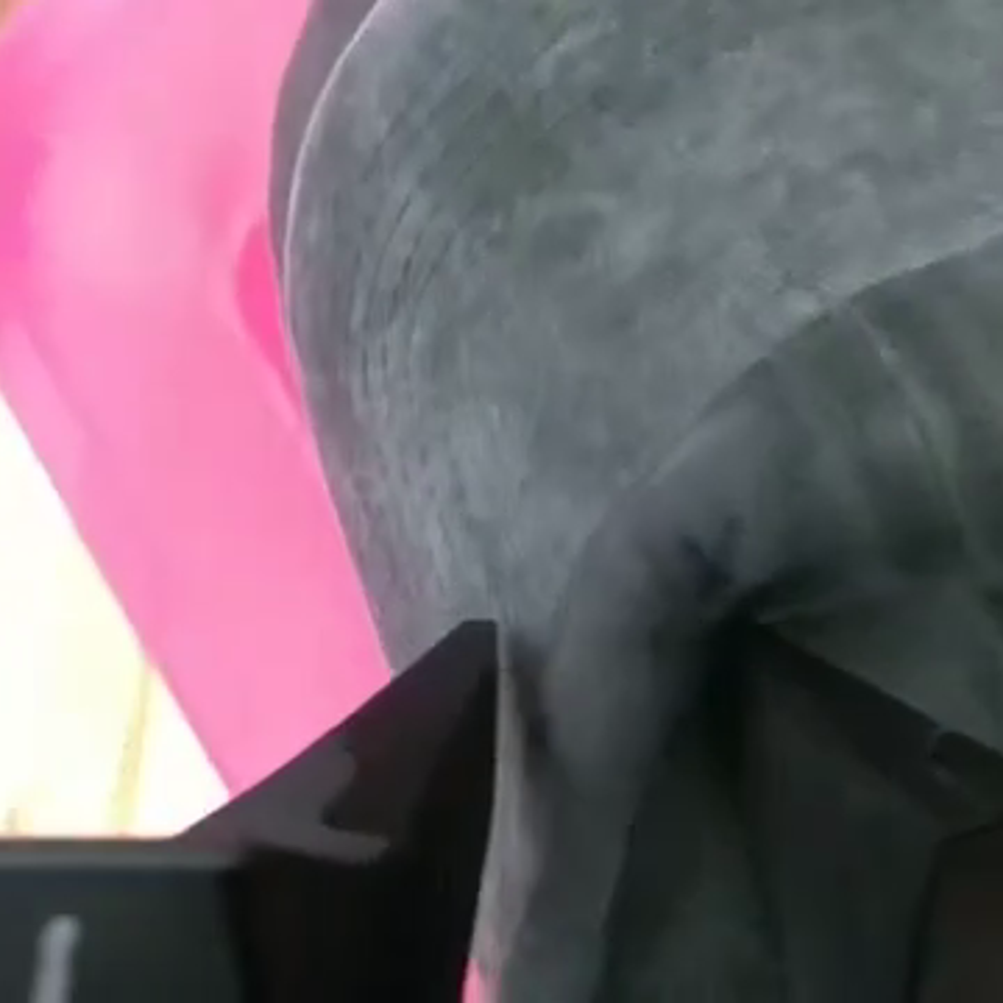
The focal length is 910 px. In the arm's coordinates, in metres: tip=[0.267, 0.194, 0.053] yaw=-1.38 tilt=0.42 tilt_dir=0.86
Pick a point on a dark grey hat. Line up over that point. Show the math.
Dark grey hat: pixel (848, 316)
Spot straight below the gripper: (614, 669)
Error right in the picture: about 0.026 m
Error up in the picture: about 0.040 m
Picture right, in the arm's axes = (cos(yaw), sin(yaw)) = (cos(-1.38), sin(-1.38)) = (0.190, -0.982)
Picture up, in the arm's axes = (-sin(yaw), cos(yaw)) = (0.982, 0.190)
Move = error right * picture right + error up * picture up = 0.026 * (0.190, -0.982) + 0.040 * (0.982, 0.190) = (0.044, -0.018) m
Goal = tip + move = (0.267, 0.194) + (0.044, -0.018) = (0.311, 0.176) m
Distance to move = sqrt(0.044^2 + (-0.018)^2) = 0.048 m
Lined up before moving (within 0.02 m)? 0.048 >= 0.02, so no
